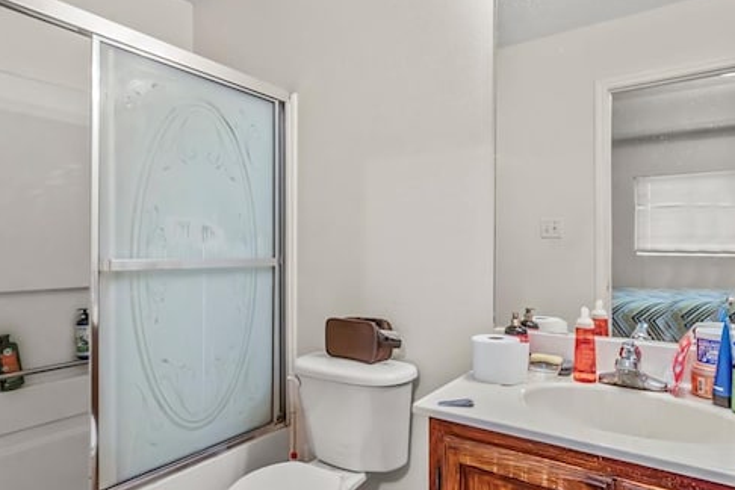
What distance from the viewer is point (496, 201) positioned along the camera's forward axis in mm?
1635

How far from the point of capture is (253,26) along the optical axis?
2288mm

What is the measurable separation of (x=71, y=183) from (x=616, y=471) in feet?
7.27

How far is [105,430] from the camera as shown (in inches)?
60.1

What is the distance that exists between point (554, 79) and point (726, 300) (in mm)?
785

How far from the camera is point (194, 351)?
1809mm

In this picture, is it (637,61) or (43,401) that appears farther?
(43,401)

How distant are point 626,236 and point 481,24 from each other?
2.73ft

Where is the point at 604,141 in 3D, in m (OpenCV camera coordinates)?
(0.69, -0.30, 1.46)

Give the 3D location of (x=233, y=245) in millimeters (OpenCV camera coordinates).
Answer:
(-541, 5, 1947)

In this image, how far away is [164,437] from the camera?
1.69 m

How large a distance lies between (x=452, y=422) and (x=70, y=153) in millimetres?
1948

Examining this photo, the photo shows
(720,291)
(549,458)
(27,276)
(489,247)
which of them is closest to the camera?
(549,458)

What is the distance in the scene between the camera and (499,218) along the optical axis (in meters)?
1.63

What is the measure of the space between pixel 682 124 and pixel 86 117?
2.24m

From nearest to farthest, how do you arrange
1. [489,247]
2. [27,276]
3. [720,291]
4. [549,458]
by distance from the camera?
[549,458], [720,291], [489,247], [27,276]

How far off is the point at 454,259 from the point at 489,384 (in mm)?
491

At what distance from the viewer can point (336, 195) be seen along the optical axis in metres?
2.01

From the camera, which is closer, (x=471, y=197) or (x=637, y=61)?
(x=637, y=61)

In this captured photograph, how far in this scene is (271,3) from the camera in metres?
2.22

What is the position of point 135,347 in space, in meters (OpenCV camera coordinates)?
(-0.78, 0.35, 1.61)

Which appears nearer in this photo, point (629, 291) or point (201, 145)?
point (629, 291)

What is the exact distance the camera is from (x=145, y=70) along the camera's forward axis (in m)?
1.64
